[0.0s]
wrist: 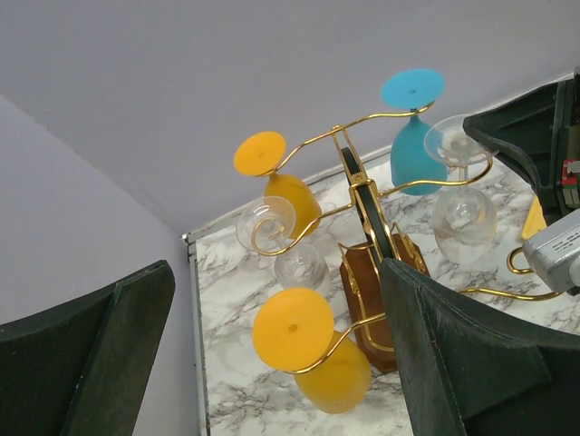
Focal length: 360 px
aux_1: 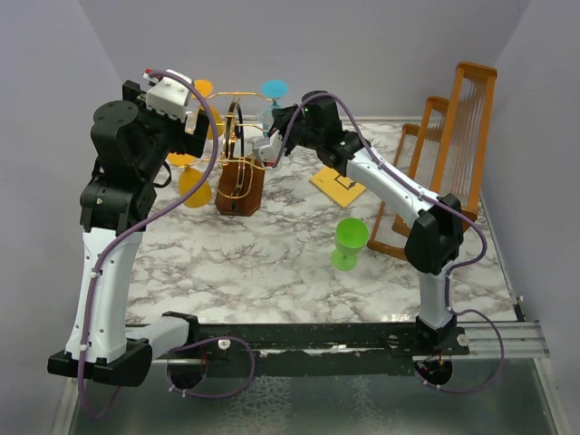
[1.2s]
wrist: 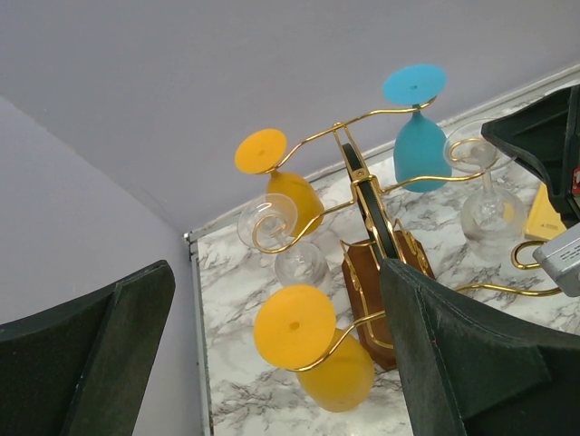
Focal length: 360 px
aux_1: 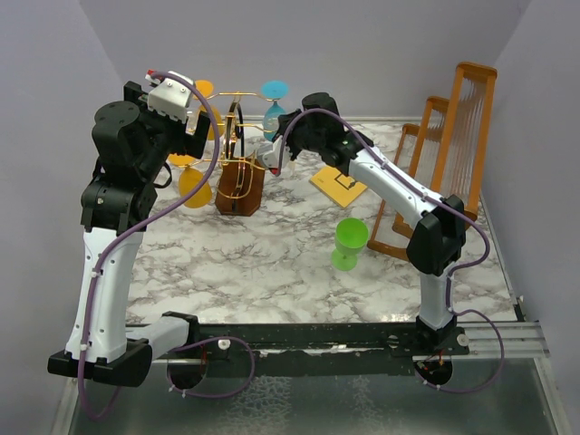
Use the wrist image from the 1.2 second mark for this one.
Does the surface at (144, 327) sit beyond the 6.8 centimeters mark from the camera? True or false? true
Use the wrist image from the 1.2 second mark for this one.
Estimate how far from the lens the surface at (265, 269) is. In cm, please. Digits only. 68.1
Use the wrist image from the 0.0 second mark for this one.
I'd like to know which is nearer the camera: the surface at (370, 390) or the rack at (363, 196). rack at (363, 196)
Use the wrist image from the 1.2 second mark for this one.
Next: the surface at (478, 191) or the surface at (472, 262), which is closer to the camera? surface at (478, 191)
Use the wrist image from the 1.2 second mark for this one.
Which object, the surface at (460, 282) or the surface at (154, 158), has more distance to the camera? surface at (154, 158)
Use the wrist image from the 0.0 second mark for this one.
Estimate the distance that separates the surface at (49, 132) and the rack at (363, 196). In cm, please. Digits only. 50.8
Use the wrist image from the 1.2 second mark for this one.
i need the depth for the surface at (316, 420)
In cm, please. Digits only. 51.7
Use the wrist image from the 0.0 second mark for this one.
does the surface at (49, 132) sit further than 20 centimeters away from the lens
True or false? true
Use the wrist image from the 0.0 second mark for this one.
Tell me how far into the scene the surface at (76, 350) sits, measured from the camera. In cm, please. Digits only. 8.2
